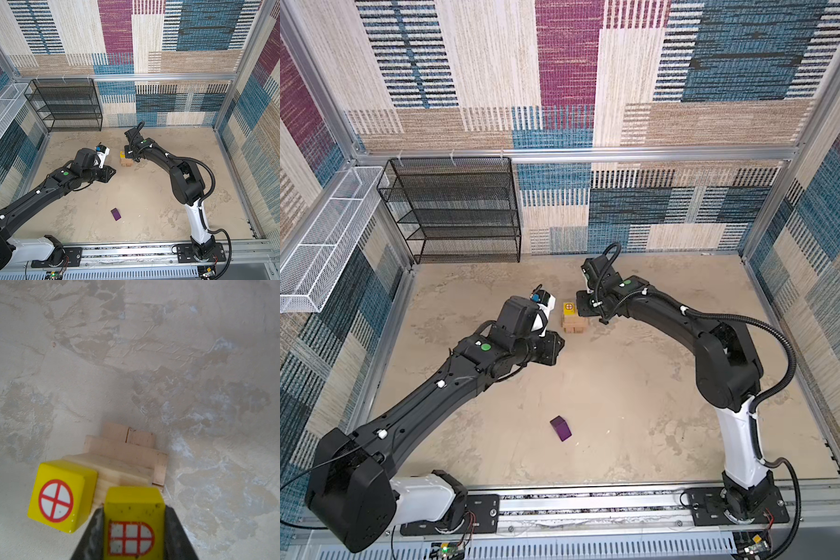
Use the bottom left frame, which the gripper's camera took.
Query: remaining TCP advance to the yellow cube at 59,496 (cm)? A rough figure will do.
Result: 1 cm.
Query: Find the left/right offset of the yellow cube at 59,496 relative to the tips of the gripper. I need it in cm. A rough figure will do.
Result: 4 cm to the left.
